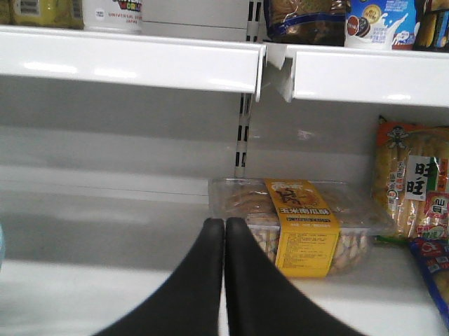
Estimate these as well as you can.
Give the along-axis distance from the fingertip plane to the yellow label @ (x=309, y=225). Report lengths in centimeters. 25.2
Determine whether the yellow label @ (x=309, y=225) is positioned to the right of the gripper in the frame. yep
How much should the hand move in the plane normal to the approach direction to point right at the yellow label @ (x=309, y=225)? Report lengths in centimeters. right 10.6, down 15.4
